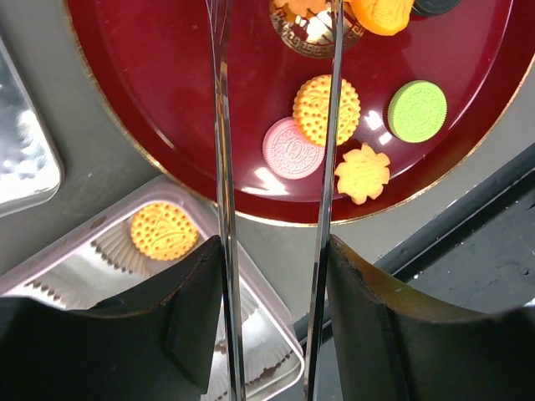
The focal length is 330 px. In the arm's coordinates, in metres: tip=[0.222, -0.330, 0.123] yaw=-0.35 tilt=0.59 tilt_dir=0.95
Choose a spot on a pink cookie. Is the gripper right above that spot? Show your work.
Pink cookie: pixel (292, 158)
Where the gripper would land: (252, 186)
Offset right in the picture ~ 0.029 m
Offset up in the picture ~ 0.021 m
Picture right, in the arm's axes = (cos(yaw), sin(yaw)) = (cos(-0.35), sin(-0.35)) = (0.939, -0.343)
Picture up, in the arm's axes = (-sin(yaw), cos(yaw)) = (0.343, 0.939)
Move = offset right * picture right + offset up * picture up = 0.029 * (0.939, -0.343) + 0.021 * (0.343, 0.939) = (0.034, 0.010) m
New position = tip + move = (0.222, -0.330) + (0.034, 0.010) = (0.256, -0.320) m
Length of the move = sqrt(0.034**2 + 0.010**2) = 0.035 m
Lined up (within 0.02 m)? 0.035 >= 0.02, so no
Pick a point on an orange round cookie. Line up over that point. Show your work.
Orange round cookie: pixel (164, 233)
Where the gripper would land: (252, 186)
Offset right in the picture ~ -0.066 m
Offset up in the picture ~ -0.029 m
Picture right, in the arm's axes = (cos(yaw), sin(yaw)) = (cos(-0.35), sin(-0.35)) = (0.939, -0.343)
Picture up, in the arm's axes = (-sin(yaw), cos(yaw)) = (0.343, 0.939)
Move = offset right * picture right + offset up * picture up = -0.066 * (0.939, -0.343) + (-0.029) * (0.343, 0.939) = (-0.072, -0.005) m
New position = tip + move = (0.222, -0.330) + (-0.072, -0.005) = (0.150, -0.335) m
Length of the move = sqrt((-0.072)**2 + (-0.005)**2) = 0.072 m
Lined up already (within 0.02 m)? 0.072 >= 0.02, so no
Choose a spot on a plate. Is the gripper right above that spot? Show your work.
Plate: pixel (145, 49)
Where the gripper would land: (252, 186)
Offset right in the picture ~ -0.065 m
Offset up in the picture ~ 0.093 m
Picture right, in the arm's axes = (cos(yaw), sin(yaw)) = (cos(-0.35), sin(-0.35)) = (0.939, -0.343)
Picture up, in the arm's axes = (-sin(yaw), cos(yaw)) = (0.343, 0.939)
Move = offset right * picture right + offset up * picture up = -0.065 * (0.939, -0.343) + 0.093 * (0.343, 0.939) = (-0.029, 0.110) m
New position = tip + move = (0.222, -0.330) + (-0.029, 0.110) = (0.193, -0.220) m
Length of the move = sqrt((-0.029)**2 + 0.110**2) = 0.114 m
Lined up (within 0.02 m)? 0.114 >= 0.02, so no
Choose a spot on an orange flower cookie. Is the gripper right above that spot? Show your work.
Orange flower cookie: pixel (363, 173)
Where the gripper would land: (252, 186)
Offset right in the picture ~ 0.082 m
Offset up in the picture ~ 0.009 m
Picture right, in the arm's axes = (cos(yaw), sin(yaw)) = (cos(-0.35), sin(-0.35)) = (0.939, -0.343)
Picture up, in the arm's axes = (-sin(yaw), cos(yaw)) = (0.343, 0.939)
Move = offset right * picture right + offset up * picture up = 0.082 * (0.939, -0.343) + 0.009 * (0.343, 0.939) = (0.080, -0.020) m
New position = tip + move = (0.222, -0.330) + (0.080, -0.020) = (0.302, -0.350) m
Length of the move = sqrt(0.080**2 + (-0.020)**2) = 0.082 m
Lined up (within 0.02 m)? 0.082 >= 0.02, so no
